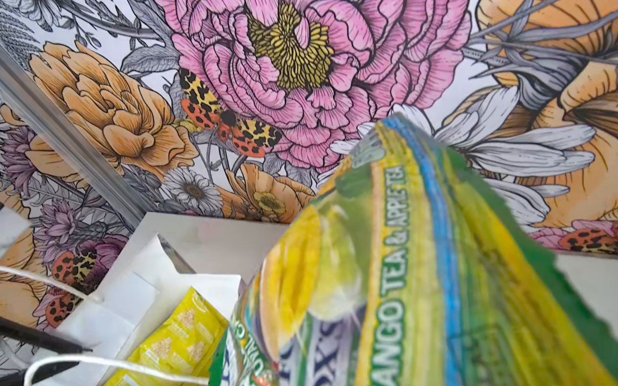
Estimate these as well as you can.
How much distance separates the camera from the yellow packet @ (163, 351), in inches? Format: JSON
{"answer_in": 12.1}
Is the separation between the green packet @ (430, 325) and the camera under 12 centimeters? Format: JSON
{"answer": true}
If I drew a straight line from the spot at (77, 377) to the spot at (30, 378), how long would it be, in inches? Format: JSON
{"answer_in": 1.5}
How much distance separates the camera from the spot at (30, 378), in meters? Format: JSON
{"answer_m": 0.237}
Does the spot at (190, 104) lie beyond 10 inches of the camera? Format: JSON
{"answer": true}
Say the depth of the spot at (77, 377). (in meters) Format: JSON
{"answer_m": 0.270}
